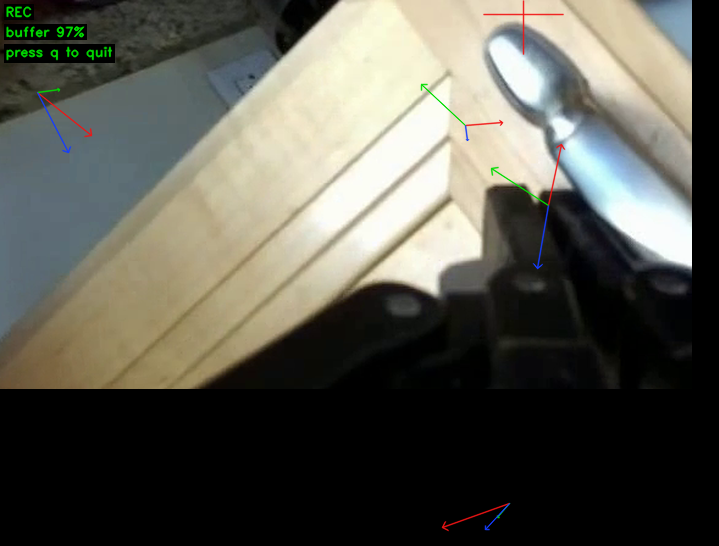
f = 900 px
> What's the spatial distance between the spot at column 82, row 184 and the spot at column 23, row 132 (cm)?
7.8
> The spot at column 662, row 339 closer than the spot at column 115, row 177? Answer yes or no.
Yes.
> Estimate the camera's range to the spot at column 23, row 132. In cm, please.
81.5
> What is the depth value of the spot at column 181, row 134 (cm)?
82.8
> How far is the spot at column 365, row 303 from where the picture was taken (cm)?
12.0
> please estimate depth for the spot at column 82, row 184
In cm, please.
79.3
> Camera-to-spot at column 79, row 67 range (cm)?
82.8
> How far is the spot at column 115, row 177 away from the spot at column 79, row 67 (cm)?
11.2
